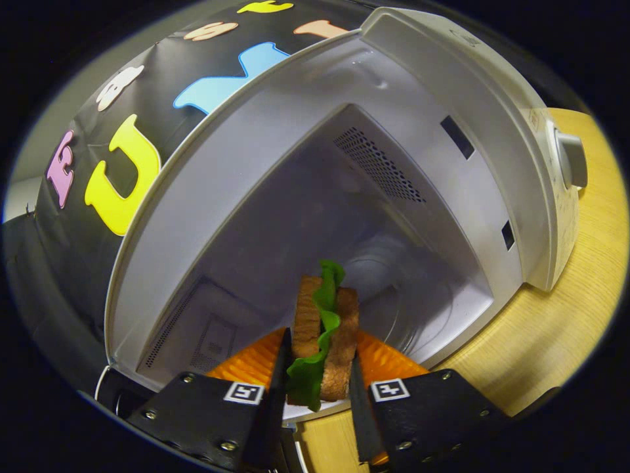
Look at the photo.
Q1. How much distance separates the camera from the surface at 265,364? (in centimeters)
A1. Roughly 8 cm from the viewpoint.

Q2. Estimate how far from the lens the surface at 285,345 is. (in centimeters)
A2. It's about 11 cm away.

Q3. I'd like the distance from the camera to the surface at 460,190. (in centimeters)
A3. It's roughly 8 cm from the lens.

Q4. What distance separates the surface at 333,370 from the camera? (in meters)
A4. Roughly 0.09 m.

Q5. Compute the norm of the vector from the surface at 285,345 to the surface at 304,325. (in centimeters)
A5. Close to 2 cm.

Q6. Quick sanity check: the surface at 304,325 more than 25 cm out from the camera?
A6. no

